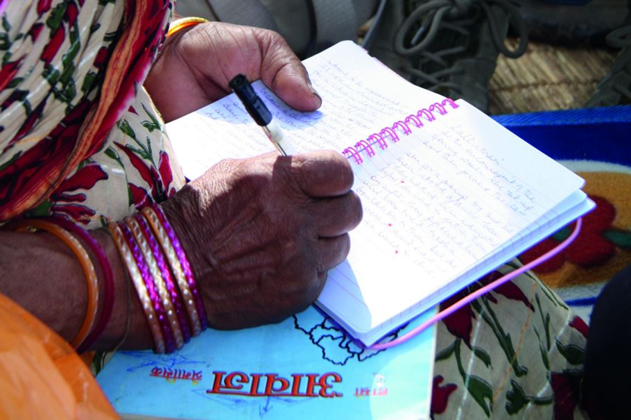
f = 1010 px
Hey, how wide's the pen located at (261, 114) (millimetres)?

10

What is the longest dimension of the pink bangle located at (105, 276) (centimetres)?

5.9

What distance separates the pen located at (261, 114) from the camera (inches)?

22.8

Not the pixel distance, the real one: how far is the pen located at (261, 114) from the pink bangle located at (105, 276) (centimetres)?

12.8

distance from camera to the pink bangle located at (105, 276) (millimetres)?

536

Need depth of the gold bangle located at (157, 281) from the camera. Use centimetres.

54.1

